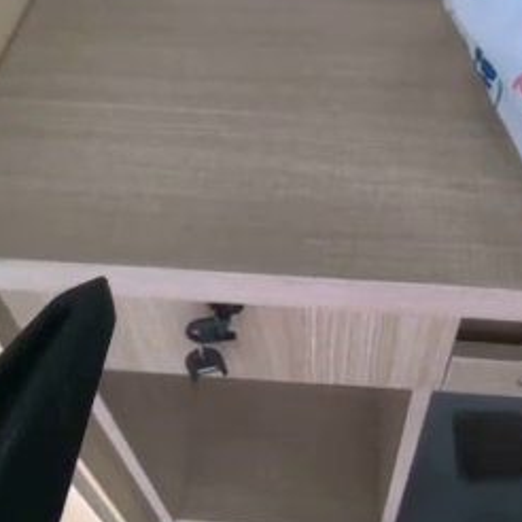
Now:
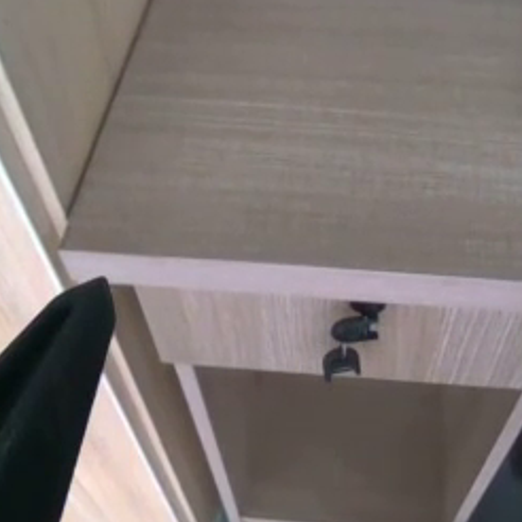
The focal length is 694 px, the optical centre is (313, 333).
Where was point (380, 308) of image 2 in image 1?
[238, 309]
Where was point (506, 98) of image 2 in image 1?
[373, 98]
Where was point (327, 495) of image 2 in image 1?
[261, 496]
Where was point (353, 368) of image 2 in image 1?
[219, 368]
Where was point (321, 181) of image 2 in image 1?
[175, 182]
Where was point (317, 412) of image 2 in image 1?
[254, 414]
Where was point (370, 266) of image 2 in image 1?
[210, 266]
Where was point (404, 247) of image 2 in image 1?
[248, 247]
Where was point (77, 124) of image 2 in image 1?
out of view
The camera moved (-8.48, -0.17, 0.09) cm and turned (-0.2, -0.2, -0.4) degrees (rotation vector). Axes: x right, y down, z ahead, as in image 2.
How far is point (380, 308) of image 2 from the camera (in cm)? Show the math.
Match in image 1: (238, 309)
Lens distortion: small
With the camera's turn undone = (238, 309) rotated by (0.2, 0.2, 0.4) degrees = (241, 306)
Shift in x = 241 - 380 = -139 px
Pixels from centre = 241 - 313 = -72 px
Depth = (focal length * move right - pixels from centre * move ahead) / shift = (694 * (-8.48) - (-72) * 0.09) / (-139) = (-5885.12 - (-6.48)) / (-139) = -5878.64 / (-139) = 42.3 cm
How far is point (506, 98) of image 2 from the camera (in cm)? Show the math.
Match in image 1: (373, 98)
Lens distortion: small
With the camera's turn undone = (373, 98) rotated by (0.2, 0.2, 0.4) degrees = (377, 96)
Shift in x = 377 - 506 = -129 px
Pixels from centre = 377 - 313 = 64 px
Depth = (focal length * move right - pixels from centre * move ahead) / shift = (694 * (-8.48) - 64 * 0.09) / (-129) = (-5885.12 - 5.76) / (-129) = -5890.88 / (-129) = 45.7 cm
